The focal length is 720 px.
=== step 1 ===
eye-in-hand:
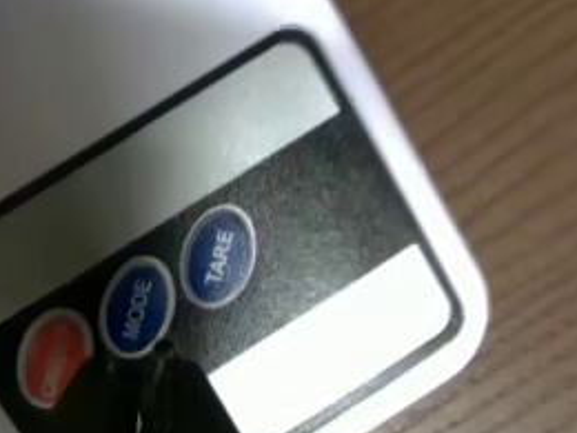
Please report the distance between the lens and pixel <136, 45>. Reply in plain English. The camera depth at pixel <136, 45> is 101 millimetres.
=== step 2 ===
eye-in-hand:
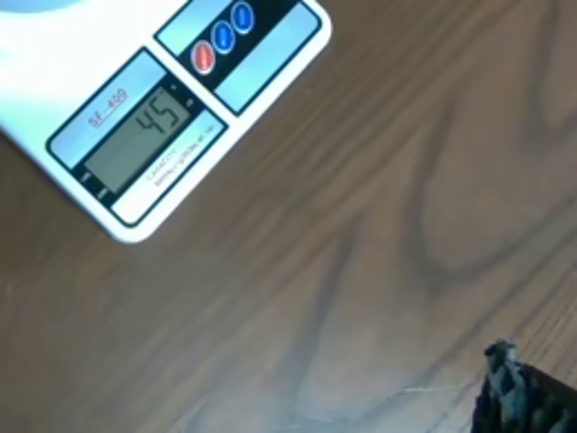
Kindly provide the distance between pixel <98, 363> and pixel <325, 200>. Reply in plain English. As the crow flies, pixel <98, 363> to pixel <325, 200> is 131 millimetres.
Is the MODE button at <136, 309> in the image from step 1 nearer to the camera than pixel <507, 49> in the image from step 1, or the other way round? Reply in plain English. Looking at pixel <507, 49> in the image from step 1 and the MODE button at <136, 309> in the image from step 1, the camera sits closer to the MODE button at <136, 309> in the image from step 1.
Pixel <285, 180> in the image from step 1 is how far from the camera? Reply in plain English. In camera coordinates, pixel <285, 180> in the image from step 1 has a depth of 111 millimetres.
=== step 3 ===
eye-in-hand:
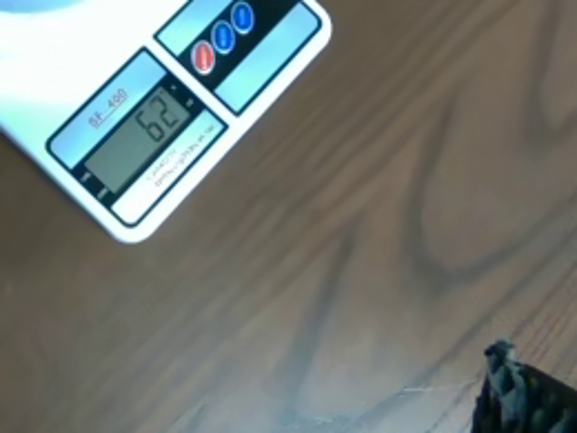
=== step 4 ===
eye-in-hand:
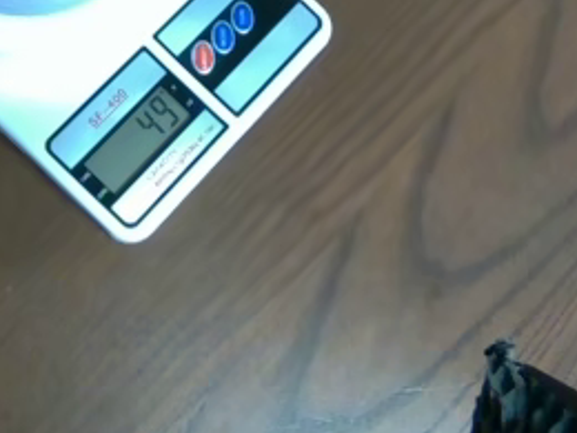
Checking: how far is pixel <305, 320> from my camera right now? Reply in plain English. The range from the camera to pixel <305, 320> is 347 millimetres.
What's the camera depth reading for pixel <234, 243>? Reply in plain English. Pixel <234, 243> is at a depth of 345 millimetres.
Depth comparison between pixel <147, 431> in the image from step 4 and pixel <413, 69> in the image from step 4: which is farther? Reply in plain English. Of pixel <147, 431> in the image from step 4 and pixel <413, 69> in the image from step 4, the one farther from the camera is pixel <413, 69> in the image from step 4.
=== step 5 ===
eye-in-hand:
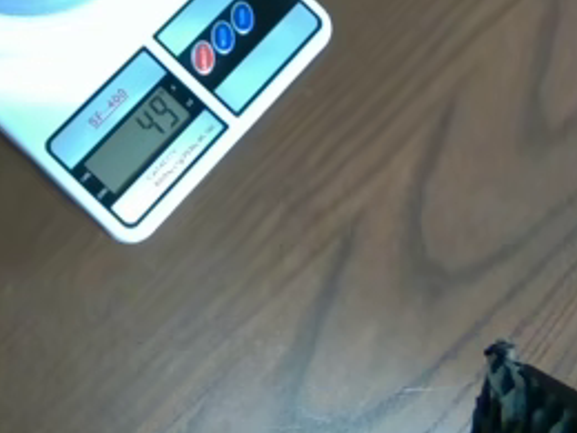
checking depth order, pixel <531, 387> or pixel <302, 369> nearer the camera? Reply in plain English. Of pixel <531, 387> and pixel <302, 369>, the shallower in depth is pixel <531, 387>.
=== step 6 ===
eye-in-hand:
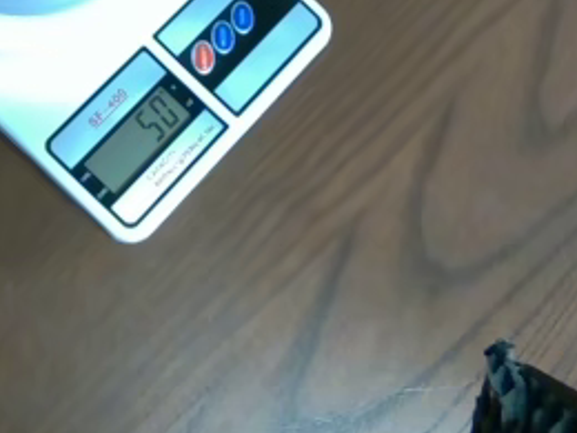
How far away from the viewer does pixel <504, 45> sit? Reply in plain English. In this image, the depth of pixel <504, 45> is roughly 402 millimetres.
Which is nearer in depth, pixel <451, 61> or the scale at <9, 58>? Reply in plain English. In the depth comparison of pixel <451, 61> and the scale at <9, 58>, the closer one is the scale at <9, 58>.
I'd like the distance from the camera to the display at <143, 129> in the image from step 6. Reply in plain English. The camera depth at the display at <143, 129> in the image from step 6 is 325 millimetres.
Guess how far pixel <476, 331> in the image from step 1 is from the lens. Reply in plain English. Measured from the camera, pixel <476, 331> in the image from step 1 is 125 millimetres away.
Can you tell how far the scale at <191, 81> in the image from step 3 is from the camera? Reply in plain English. The camera sees the scale at <191, 81> in the image from step 3 at a depth of 336 millimetres.
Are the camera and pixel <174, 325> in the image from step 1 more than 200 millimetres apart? no
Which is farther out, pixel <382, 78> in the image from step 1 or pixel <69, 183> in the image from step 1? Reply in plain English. Of pixel <382, 78> in the image from step 1 and pixel <69, 183> in the image from step 1, the one farther from the camera is pixel <382, 78> in the image from step 1.
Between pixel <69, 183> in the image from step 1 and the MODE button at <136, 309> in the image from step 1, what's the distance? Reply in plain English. The distance separating pixel <69, 183> in the image from step 1 and the MODE button at <136, 309> in the image from step 1 is roughly 22 millimetres.
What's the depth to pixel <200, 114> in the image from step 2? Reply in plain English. Pixel <200, 114> in the image from step 2 appears at a camera distance of 334 millimetres.
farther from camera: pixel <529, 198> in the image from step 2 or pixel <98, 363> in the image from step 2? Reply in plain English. Checking pixel <529, 198> in the image from step 2 against pixel <98, 363> in the image from step 2, the farther from the camera turns out to be pixel <529, 198> in the image from step 2.
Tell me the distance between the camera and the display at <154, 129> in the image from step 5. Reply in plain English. The display at <154, 129> in the image from step 5 appears at a camera distance of 327 millimetres.
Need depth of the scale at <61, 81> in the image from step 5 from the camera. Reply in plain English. The scale at <61, 81> in the image from step 5 is at a depth of 315 millimetres.
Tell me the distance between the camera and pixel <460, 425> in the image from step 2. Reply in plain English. Pixel <460, 425> in the image from step 2 lies at roughly 354 millimetres from the camera.
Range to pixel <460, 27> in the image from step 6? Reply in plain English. Looking through the camera, pixel <460, 27> in the image from step 6 is about 398 millimetres away.
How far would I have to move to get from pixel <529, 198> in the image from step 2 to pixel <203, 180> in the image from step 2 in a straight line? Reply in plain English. Between pixel <529, 198> in the image from step 2 and pixel <203, 180> in the image from step 2, the distance is 162 millimetres.
